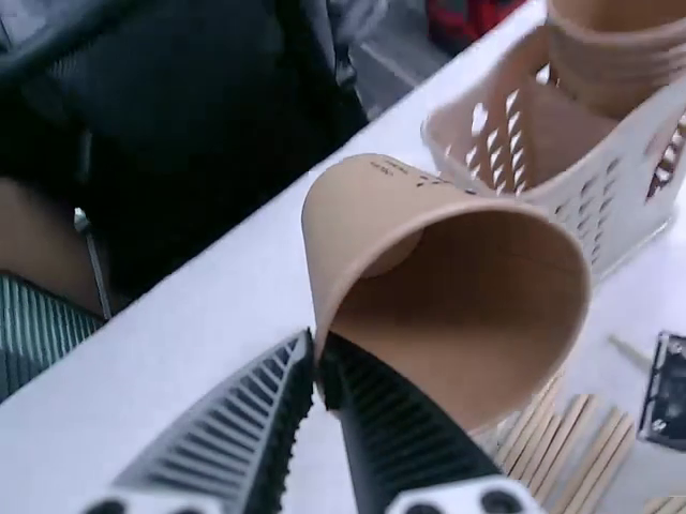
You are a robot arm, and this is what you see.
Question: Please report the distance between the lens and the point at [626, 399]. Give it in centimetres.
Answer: I'd say 29.4 centimetres.

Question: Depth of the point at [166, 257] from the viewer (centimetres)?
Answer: Roughly 87.7 centimetres from the viewpoint.

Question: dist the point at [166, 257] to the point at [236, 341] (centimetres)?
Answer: Estimated: 51.1 centimetres.

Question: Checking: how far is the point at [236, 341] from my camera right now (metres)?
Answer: Around 0.425 metres.

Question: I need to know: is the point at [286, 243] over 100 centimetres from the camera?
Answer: no

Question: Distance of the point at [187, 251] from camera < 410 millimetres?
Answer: no

